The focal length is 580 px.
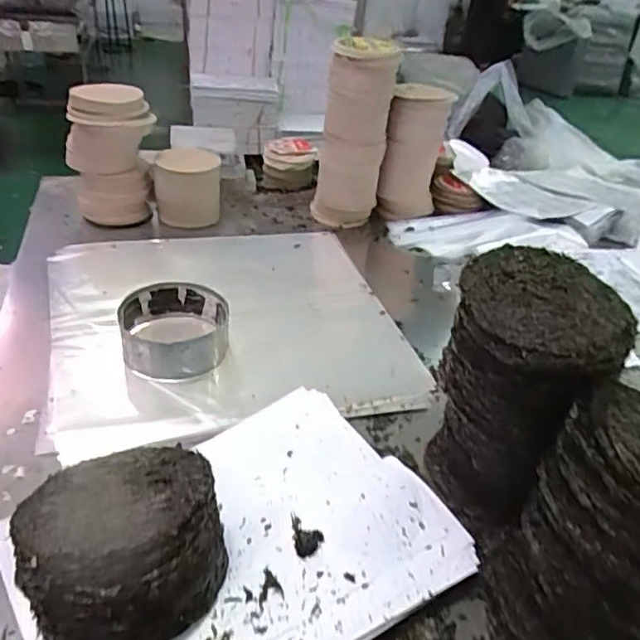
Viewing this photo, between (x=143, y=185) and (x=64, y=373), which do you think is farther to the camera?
(x=143, y=185)

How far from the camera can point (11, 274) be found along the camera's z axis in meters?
1.972

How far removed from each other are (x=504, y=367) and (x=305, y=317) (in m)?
0.533

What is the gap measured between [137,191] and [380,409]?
0.792m

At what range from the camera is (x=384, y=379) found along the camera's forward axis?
100.2 cm

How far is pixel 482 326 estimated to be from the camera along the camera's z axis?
64.9 centimetres

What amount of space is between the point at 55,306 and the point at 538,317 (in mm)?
834

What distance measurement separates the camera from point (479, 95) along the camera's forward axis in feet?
6.592

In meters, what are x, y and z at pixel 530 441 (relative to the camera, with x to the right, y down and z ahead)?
(0.257, 0.148, 0.710)

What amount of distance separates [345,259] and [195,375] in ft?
1.657

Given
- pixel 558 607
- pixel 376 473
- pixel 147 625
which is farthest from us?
pixel 376 473

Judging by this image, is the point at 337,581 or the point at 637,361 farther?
the point at 637,361

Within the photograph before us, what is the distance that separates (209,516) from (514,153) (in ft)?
5.623

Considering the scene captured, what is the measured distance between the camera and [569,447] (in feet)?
1.999

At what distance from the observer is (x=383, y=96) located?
4.497 feet

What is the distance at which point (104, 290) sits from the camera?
1.131 m

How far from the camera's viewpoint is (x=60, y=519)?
1.924 ft

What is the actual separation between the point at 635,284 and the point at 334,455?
0.940 meters

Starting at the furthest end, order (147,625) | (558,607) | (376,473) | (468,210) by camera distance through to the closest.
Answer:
(468,210) > (376,473) > (558,607) > (147,625)

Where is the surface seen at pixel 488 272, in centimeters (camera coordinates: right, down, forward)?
(20.8, -5.9, 71.9)

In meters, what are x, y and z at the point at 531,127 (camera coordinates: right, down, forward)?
(0.734, -0.668, 2.016)

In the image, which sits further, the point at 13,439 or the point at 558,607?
the point at 13,439

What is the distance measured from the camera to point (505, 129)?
2.027 meters
